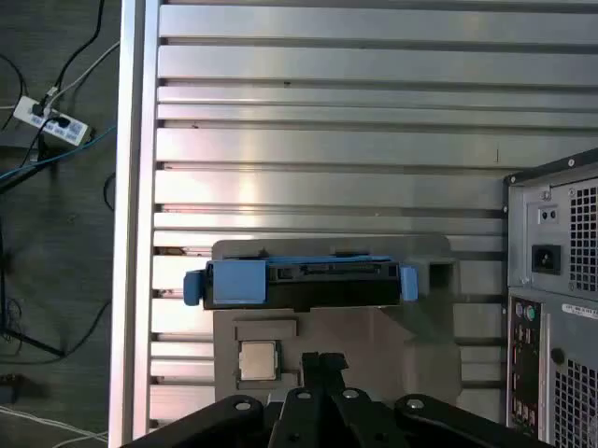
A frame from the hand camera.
Starting at the grey plastic fixture in the picture, which horizontal direction leads away from the small square silver processor chip seen at 259,358, right or left? Right
In a copy of this image mirrored left-to-right, is the grey plastic fixture to the left or right of the small square silver processor chip seen at 259,358? Left
